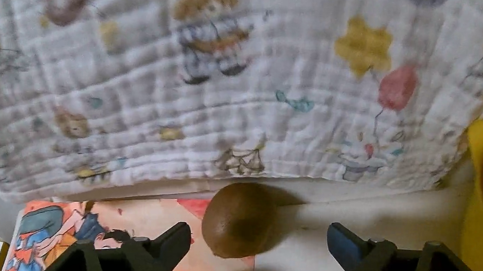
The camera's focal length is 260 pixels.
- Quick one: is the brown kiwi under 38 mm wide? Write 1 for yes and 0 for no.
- 0
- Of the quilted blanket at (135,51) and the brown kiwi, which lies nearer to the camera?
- the quilted blanket
